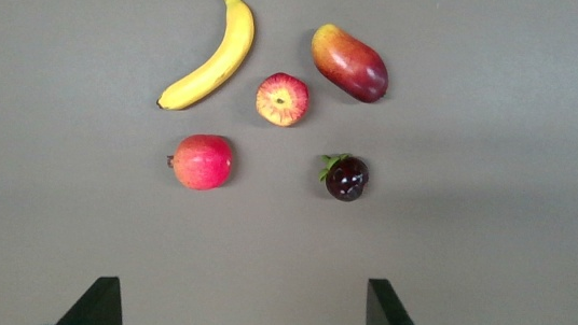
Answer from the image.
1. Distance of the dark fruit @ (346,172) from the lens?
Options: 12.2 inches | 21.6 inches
21.6 inches
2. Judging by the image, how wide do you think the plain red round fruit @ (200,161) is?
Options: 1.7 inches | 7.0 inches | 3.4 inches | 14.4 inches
3.4 inches
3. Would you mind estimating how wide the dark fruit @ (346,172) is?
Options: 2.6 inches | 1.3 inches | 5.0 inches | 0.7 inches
2.6 inches
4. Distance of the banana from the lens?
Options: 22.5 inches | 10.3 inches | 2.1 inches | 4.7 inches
22.5 inches
